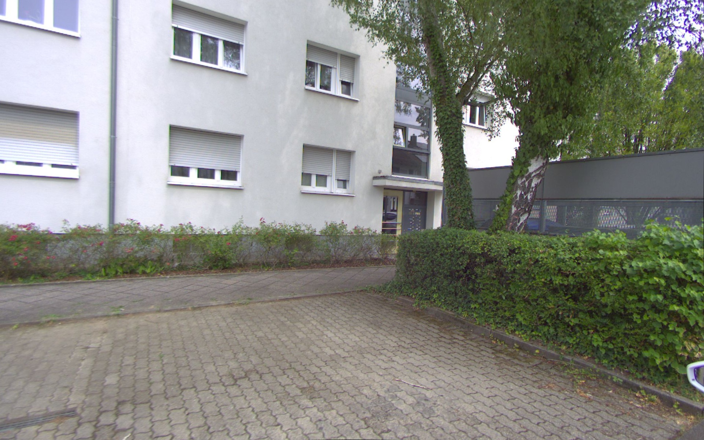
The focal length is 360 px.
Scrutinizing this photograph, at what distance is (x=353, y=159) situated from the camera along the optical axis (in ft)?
36.4

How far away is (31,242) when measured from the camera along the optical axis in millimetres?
6441

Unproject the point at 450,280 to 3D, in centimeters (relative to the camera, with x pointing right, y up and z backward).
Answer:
(149, -86, -563)

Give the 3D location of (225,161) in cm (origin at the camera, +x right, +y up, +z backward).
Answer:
(-338, 152, -942)

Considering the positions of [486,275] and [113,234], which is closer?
[486,275]

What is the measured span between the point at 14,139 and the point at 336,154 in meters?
7.38

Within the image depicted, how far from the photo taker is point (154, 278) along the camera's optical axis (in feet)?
22.7

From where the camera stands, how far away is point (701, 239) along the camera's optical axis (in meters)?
3.60

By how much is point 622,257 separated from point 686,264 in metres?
0.53

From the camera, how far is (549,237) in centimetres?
469

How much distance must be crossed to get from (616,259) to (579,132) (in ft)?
7.23

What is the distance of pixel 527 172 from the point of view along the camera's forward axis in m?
5.15

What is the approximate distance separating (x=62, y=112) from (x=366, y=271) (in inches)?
291

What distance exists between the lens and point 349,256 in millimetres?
9572

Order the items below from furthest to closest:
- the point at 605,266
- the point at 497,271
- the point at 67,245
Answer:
the point at 67,245
the point at 497,271
the point at 605,266

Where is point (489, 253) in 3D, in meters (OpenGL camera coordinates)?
(1.79, -0.39, -4.78)

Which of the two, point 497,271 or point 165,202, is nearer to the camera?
point 497,271

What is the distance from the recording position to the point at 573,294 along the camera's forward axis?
4.09 metres

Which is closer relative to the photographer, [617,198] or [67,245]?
[617,198]

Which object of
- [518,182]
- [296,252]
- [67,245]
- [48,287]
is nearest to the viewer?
[518,182]

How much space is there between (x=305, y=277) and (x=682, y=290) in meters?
6.05

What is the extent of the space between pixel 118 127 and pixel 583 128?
8905mm

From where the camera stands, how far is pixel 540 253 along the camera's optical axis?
4310 mm
